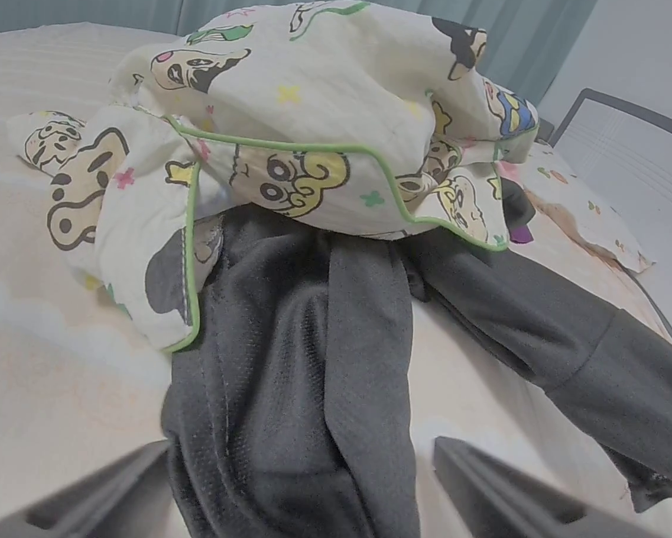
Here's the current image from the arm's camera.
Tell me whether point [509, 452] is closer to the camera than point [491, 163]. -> Yes.
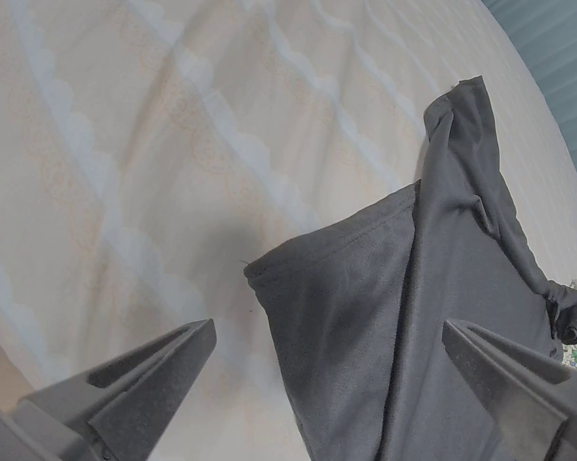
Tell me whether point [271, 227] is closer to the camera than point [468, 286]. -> Yes.
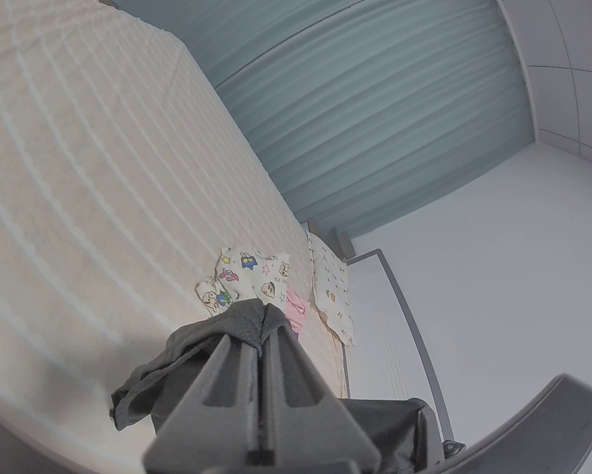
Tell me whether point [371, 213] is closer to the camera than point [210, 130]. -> No.
